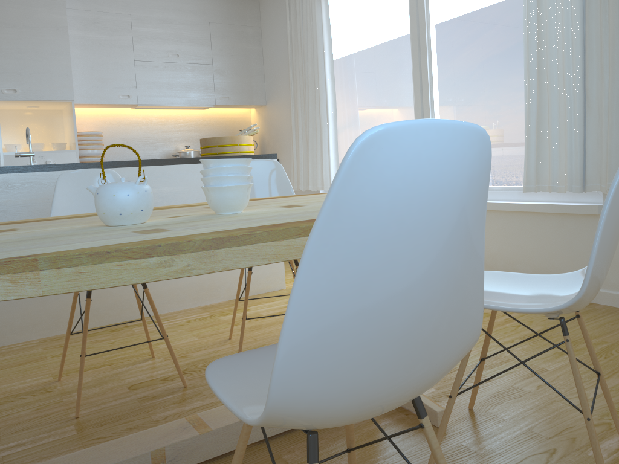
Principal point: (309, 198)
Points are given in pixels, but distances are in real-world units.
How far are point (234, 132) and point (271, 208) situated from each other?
461cm

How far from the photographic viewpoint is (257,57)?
5841 millimetres

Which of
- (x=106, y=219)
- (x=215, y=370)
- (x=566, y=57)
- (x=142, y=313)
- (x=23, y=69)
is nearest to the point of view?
(x=215, y=370)

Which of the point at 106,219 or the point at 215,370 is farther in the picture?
the point at 106,219

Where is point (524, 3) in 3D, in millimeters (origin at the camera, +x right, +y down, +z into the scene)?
(1258, -1138, 3131)

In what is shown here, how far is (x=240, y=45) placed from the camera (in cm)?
573

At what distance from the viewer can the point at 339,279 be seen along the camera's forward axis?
70cm

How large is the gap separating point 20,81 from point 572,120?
4.16 m

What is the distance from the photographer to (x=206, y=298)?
3.45 meters

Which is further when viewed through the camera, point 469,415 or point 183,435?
point 469,415

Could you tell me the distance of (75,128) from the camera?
4.70 meters

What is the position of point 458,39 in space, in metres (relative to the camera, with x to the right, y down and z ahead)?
(1.03, -1.10, 3.70)

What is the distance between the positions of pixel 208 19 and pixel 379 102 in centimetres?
221

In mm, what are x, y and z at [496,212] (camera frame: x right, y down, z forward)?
(1204, 91, 3444)

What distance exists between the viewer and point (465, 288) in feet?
2.81

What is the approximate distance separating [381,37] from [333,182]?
3963mm

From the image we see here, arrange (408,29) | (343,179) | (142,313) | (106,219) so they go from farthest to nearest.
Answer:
(408,29)
(142,313)
(106,219)
(343,179)

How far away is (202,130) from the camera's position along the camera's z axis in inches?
233

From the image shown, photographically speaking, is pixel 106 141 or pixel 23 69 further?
pixel 106 141

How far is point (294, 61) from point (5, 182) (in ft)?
10.1

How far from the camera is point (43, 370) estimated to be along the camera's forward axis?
2.43 metres

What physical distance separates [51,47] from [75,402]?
11.5ft

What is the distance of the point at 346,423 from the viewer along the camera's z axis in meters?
0.81
